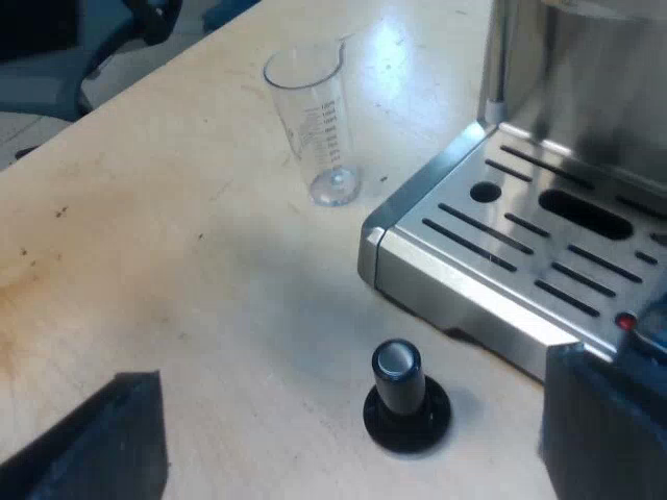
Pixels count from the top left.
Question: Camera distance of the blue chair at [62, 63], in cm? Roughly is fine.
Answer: 123 cm

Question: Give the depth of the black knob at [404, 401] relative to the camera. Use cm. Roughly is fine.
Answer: 33 cm

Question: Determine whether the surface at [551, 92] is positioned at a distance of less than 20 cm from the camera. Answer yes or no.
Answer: no

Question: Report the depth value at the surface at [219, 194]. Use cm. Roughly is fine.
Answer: 52 cm

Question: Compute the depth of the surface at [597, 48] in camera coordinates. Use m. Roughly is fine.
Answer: 0.34 m

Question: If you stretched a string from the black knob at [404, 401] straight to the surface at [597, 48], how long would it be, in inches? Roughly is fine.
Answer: 8 in

